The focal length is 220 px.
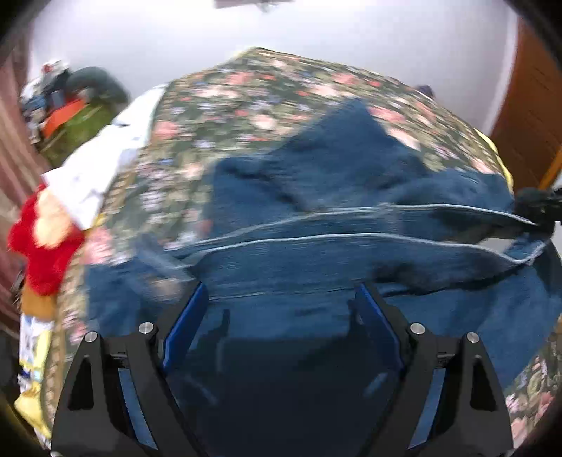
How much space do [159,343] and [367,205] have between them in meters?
0.177

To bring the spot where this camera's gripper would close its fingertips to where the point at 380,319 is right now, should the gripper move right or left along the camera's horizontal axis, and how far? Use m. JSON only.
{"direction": "right", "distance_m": 0.042}

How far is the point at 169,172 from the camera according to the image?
0.293 metres

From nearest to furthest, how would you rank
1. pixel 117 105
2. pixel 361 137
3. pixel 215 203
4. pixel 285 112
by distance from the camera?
1. pixel 361 137
2. pixel 215 203
3. pixel 285 112
4. pixel 117 105

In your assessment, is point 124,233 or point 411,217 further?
point 124,233

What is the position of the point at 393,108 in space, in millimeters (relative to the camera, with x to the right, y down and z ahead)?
(178, -187, 271)

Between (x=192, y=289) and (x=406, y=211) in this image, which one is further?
(x=406, y=211)

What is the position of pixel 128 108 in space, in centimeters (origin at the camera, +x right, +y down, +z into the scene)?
(-46.0, -35.1, 44.8)

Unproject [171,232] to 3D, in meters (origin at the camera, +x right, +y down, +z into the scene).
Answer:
(-0.124, 0.007, 0.220)

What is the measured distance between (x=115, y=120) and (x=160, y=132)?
323 millimetres

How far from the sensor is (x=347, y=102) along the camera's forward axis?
17.2cm

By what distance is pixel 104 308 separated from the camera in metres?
0.133

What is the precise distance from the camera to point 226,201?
0.196 meters

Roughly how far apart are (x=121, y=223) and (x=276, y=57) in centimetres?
52.0

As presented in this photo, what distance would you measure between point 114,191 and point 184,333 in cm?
32.1

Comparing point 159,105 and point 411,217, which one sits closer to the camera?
point 411,217

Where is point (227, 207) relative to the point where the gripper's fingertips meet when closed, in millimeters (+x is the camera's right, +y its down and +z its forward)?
(-51, -52, 65)

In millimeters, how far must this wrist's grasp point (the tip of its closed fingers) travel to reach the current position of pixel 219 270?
57

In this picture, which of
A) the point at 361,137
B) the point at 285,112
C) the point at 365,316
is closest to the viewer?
the point at 365,316

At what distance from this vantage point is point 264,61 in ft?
1.376

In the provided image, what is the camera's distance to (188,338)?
8.1cm

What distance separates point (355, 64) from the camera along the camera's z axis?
1001 millimetres

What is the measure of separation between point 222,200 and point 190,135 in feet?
0.707

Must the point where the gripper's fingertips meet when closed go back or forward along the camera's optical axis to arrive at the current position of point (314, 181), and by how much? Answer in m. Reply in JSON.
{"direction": "forward", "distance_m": 0.061}

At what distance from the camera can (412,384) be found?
4.2 centimetres

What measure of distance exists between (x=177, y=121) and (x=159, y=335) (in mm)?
403

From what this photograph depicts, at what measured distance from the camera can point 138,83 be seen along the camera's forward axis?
919 mm
